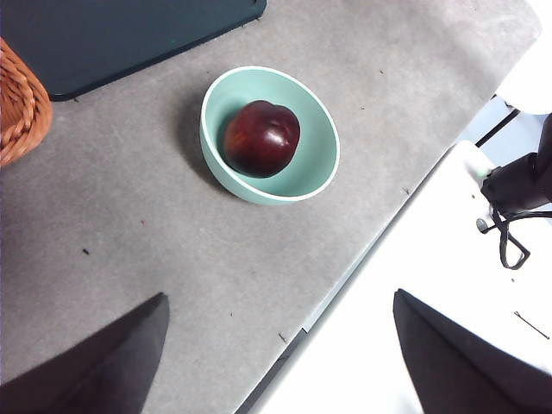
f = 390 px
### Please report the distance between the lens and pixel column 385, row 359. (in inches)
about 13.7 inches

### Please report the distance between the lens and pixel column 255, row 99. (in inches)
about 13.9 inches

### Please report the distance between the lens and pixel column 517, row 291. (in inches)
about 17.9 inches

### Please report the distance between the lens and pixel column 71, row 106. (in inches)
about 11.9 inches

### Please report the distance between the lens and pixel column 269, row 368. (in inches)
about 11.8 inches

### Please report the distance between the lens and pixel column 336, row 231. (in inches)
about 14.7 inches

